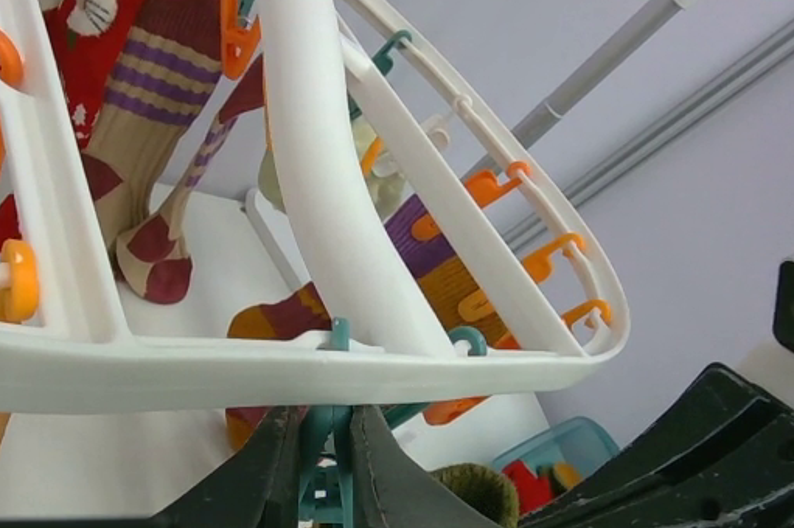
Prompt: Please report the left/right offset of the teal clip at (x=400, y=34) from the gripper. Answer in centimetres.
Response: right: 3.6 cm

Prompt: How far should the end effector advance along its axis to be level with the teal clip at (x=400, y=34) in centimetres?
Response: ~22.2 cm

